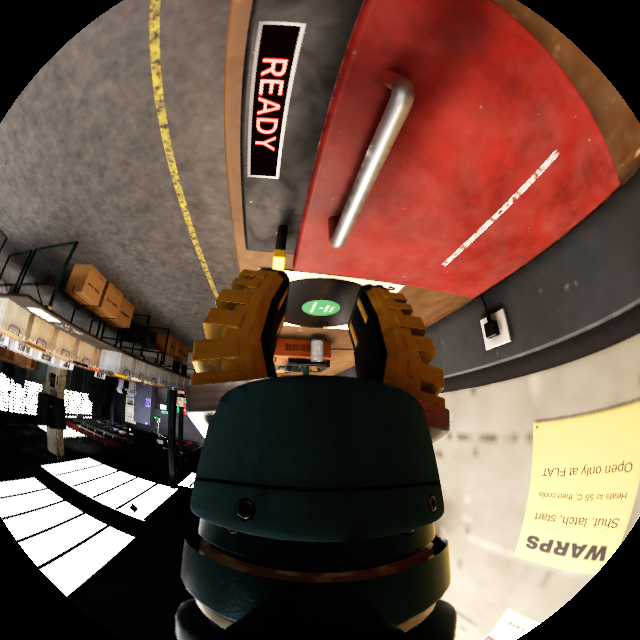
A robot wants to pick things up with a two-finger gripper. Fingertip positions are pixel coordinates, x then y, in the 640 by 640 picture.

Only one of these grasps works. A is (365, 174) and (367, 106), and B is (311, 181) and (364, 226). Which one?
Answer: B

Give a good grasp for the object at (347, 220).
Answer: [[324, 152], [396, 162]]

